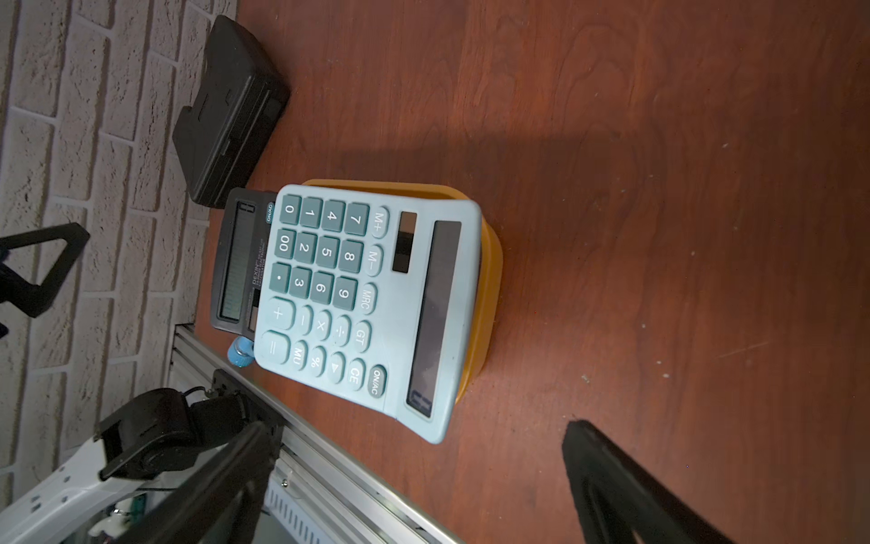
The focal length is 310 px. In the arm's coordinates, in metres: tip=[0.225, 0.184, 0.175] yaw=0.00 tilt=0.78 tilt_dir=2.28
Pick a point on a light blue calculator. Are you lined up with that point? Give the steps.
Light blue calculator: at (373, 261)
Going straight down, the gripper lands at: (540, 358)
Error right in the picture ~ -0.082 m
Error up in the picture ~ 0.064 m
Picture right, in the arm's axes = (cos(yaw), sin(yaw)) = (cos(0.00), sin(0.00)) = (1.000, 0.000)
Picture up, in the arm's axes = (-sin(yaw), cos(yaw)) = (0.000, 1.000)
Move = error right * picture right + error up * picture up = -0.082 * (1.000, 0.000) + 0.064 * (0.000, 1.000) = (-0.082, 0.064) m
Goal = tip + move = (0.225, 0.184) + (-0.082, 0.064) = (0.143, 0.248) m
Distance to move = sqrt((-0.082)**2 + 0.064**2) = 0.104 m
Lined up (within 0.02 m)? 0.104 >= 0.02, so no
